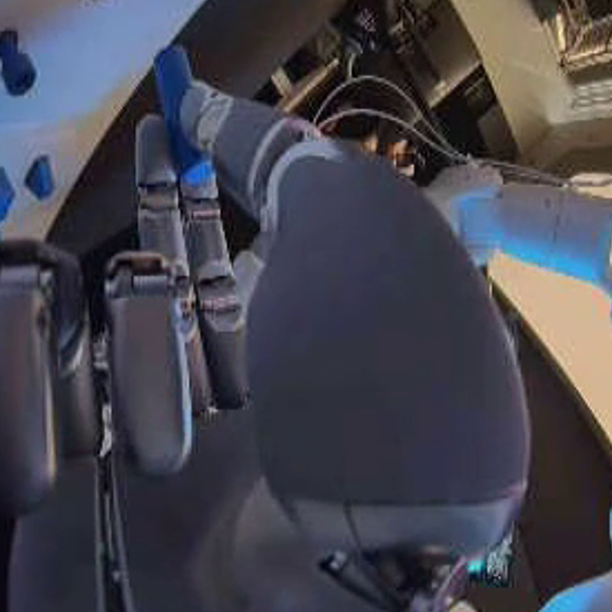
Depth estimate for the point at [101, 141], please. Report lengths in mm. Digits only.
199
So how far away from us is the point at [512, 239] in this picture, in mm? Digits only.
363
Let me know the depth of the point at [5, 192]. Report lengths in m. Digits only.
0.105
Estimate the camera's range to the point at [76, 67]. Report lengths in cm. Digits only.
10.6
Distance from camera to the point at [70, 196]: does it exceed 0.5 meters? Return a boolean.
false
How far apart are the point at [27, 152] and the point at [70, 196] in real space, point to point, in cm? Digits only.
12.2
